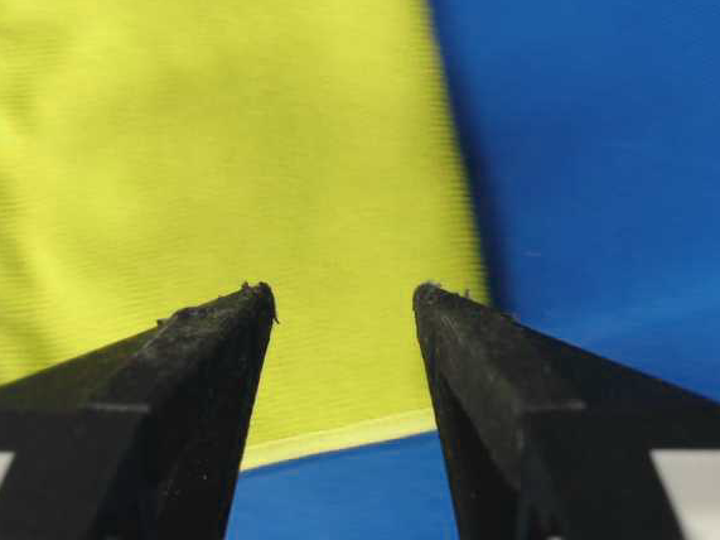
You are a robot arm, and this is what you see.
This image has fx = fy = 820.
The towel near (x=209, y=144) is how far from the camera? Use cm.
About 23.9 centimetres from the camera.
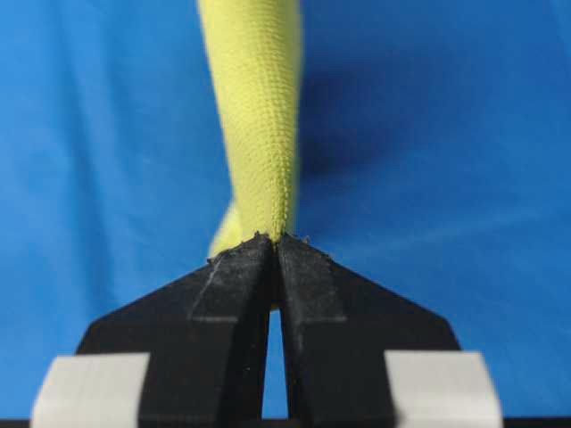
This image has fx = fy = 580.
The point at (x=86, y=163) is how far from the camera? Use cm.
About 32.1 centimetres from the camera.
